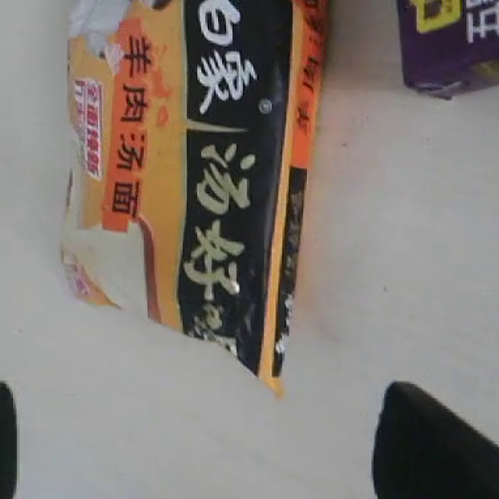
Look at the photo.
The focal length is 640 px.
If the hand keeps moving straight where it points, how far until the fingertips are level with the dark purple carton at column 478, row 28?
That'd be 76 mm.

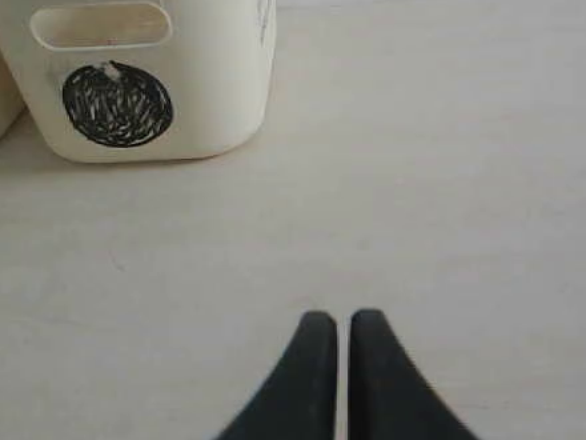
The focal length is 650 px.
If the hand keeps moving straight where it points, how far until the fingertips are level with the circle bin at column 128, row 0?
That'd be 283 mm.

